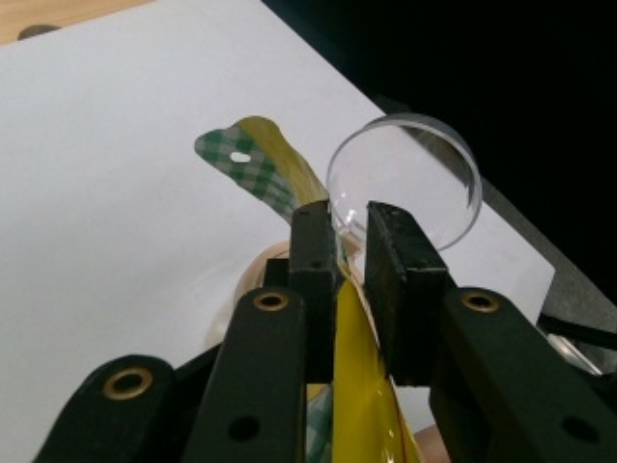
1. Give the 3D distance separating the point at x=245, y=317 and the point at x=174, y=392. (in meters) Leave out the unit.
0.016
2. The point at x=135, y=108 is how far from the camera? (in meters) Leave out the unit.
0.354
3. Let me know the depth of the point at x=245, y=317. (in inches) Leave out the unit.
2.8
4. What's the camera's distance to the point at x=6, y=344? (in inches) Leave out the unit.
9.5
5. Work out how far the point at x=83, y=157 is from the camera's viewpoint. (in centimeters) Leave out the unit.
31.4
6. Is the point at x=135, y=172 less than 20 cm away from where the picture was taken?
No.
